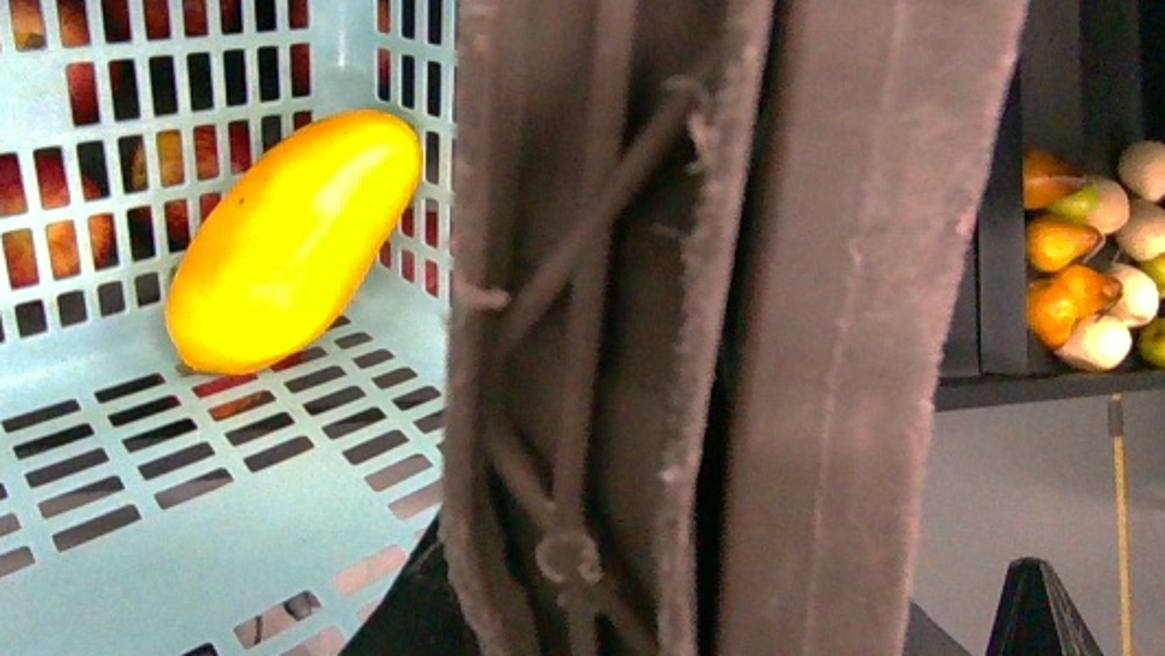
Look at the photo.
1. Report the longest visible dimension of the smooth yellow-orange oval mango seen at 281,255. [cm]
Roughly 11.1 cm.
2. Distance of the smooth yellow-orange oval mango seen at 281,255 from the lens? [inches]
Roughly 11.7 in.
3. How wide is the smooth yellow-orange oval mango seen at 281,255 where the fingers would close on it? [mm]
Roughly 55 mm.
